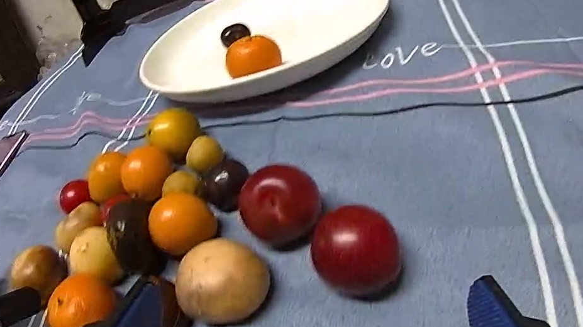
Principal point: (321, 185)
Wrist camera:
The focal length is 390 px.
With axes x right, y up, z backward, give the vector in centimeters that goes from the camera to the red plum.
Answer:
1.5, -3.0, -15.1
